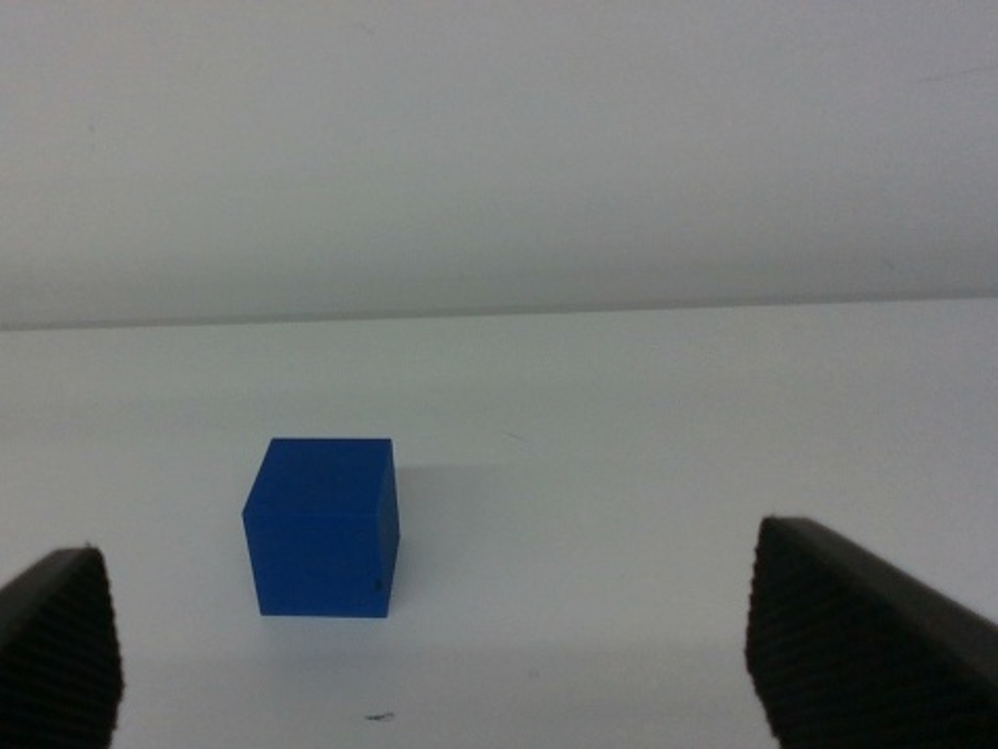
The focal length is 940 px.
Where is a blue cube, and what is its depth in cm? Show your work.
Position in the image: (321, 508)
Edges: (321, 440), (321, 614)
Apparent size = 614 - 440 = 174 px
Real size ≈ 6.7 cm
Distance = focal length × real size / apparent size = 940 × 6.7 / 174 = 36.2 cm
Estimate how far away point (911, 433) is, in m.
0.457
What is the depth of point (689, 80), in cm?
57.8
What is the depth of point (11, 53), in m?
0.578
